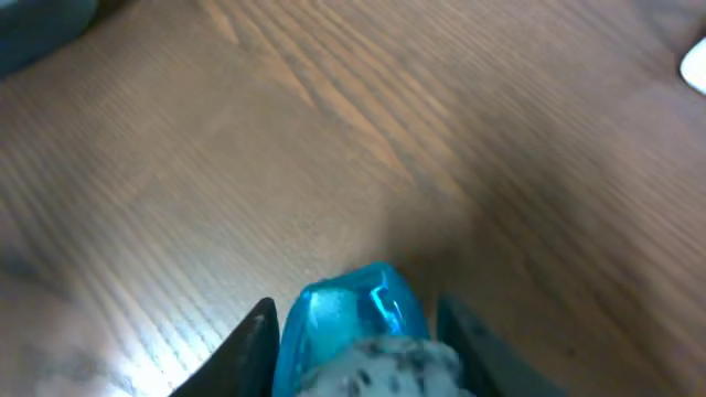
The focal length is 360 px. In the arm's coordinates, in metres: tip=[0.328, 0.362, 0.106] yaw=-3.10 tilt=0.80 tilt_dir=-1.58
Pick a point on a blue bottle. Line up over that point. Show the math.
Blue bottle: pixel (40, 22)
Where the gripper would land: (340, 332)
Gap right in the image: about -0.191 m
Gap up in the image: about 0.180 m
Image right, in the arm's axes = (cos(yaw), sin(yaw)) = (cos(-3.10), sin(-3.10)) = (-0.999, -0.042)
Image up, in the arm's axes = (-sin(yaw), cos(yaw)) = (0.042, -0.999)
Move = gap right * image right + gap up * image up = -0.191 * (-0.999, -0.042) + 0.180 * (0.042, -0.999) = (0.198, -0.172) m
Goal = tip + move = (0.328, 0.362) + (0.198, -0.172) = (0.526, 0.190) m
Length of the move = sqrt(0.198^2 + (-0.172)^2) = 0.262 m
Lined up before moving (within 0.02 m)? 0.262 >= 0.02, so no
